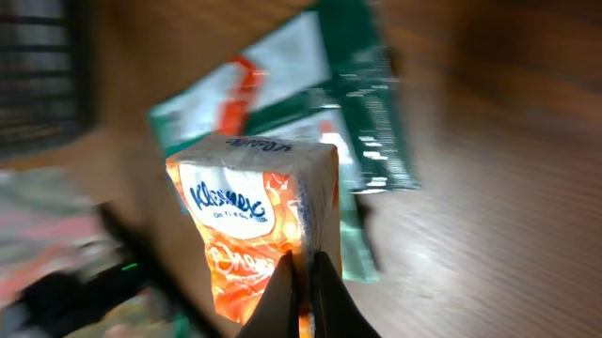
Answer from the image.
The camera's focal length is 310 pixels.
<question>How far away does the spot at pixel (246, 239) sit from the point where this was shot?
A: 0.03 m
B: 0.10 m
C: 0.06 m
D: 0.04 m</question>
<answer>B</answer>
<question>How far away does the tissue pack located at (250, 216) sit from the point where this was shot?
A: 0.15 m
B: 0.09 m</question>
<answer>B</answer>
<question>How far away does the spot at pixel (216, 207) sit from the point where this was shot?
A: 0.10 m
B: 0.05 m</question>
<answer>A</answer>
